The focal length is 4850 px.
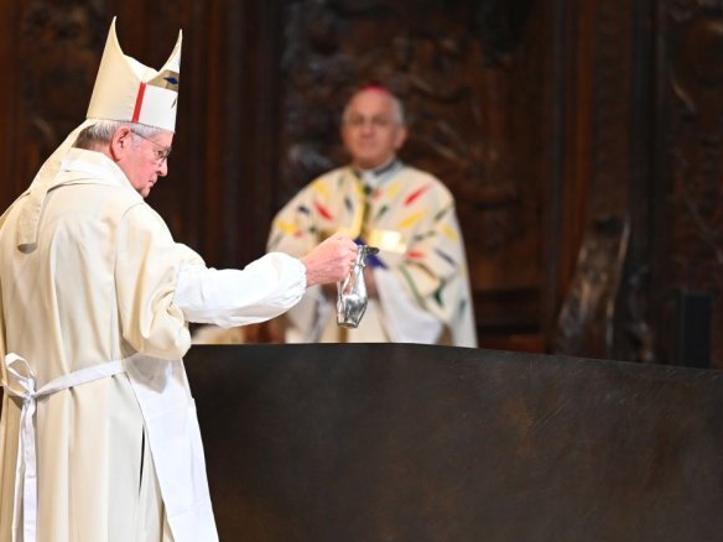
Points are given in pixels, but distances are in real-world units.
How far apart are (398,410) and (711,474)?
0.86 meters

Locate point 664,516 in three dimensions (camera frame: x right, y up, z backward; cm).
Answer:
(64, -52, -1032)

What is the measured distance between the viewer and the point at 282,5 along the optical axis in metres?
19.2

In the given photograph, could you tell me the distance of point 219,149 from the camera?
18.8 m

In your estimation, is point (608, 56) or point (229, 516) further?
point (608, 56)

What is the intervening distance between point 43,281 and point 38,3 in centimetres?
823

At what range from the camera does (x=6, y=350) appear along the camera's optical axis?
1124 cm

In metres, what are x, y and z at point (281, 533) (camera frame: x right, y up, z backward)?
(-0.17, -0.56, -10.34)

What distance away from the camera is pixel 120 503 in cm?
1092

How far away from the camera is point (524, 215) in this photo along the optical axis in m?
18.7

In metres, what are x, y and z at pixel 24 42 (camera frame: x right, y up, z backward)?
(-1.34, 0.90, -19.19)

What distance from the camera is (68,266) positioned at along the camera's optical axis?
35.9 ft

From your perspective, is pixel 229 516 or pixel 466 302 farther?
pixel 466 302

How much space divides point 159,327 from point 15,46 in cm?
871

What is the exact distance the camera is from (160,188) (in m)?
18.8

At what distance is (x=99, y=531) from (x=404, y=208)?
633cm

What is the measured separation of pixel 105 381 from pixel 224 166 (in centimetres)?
783

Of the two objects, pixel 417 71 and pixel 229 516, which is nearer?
pixel 229 516

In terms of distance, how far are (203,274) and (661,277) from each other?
23.8 ft

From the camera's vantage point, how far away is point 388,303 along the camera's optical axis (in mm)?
16657

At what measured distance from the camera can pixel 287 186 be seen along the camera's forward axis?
1906 cm
